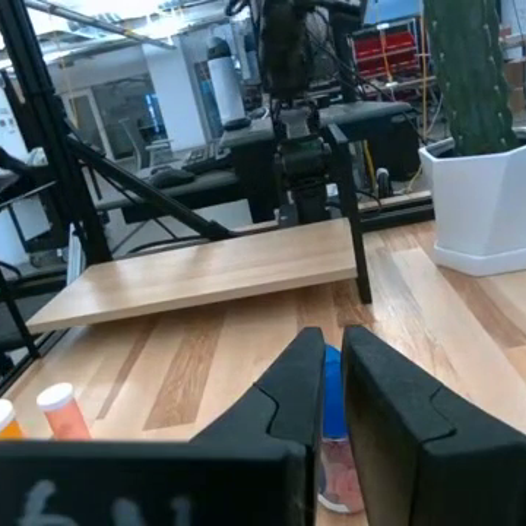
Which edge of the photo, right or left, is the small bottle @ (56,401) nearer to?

Left.

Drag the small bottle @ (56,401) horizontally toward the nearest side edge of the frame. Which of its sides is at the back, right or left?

Right.

